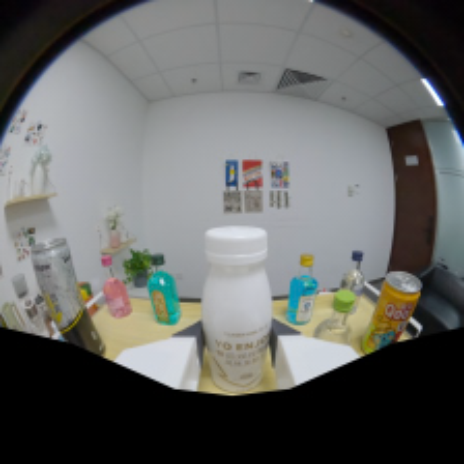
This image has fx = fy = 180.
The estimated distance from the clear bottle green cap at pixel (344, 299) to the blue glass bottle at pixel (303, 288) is four inches.
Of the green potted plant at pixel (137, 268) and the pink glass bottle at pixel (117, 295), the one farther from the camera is the green potted plant.
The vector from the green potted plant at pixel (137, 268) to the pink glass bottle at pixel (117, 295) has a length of forty-seven inches.
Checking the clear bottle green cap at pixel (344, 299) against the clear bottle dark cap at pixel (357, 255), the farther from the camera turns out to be the clear bottle dark cap.
